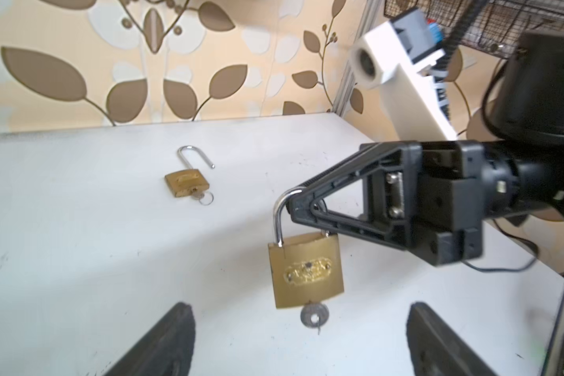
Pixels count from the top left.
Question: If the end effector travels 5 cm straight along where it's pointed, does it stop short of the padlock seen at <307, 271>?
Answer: Yes

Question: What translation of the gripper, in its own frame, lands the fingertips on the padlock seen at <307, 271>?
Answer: Right: 0.5 cm / down: 4.4 cm / forward: 6.2 cm

